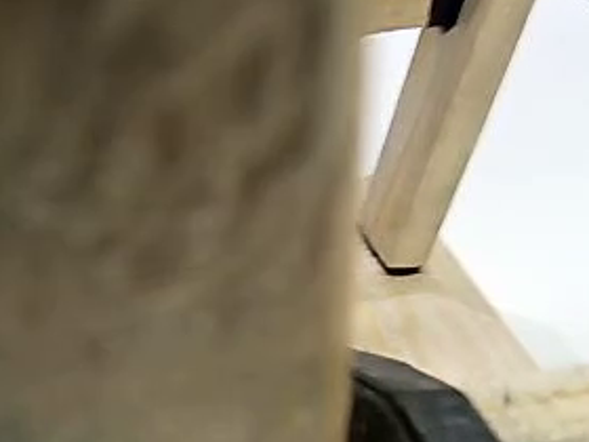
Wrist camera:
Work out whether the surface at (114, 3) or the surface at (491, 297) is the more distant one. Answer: The surface at (491, 297).
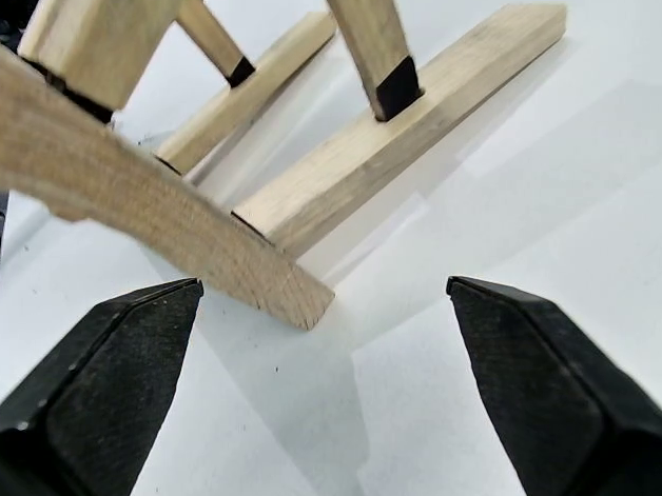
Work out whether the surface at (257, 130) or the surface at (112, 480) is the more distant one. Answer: The surface at (257, 130).
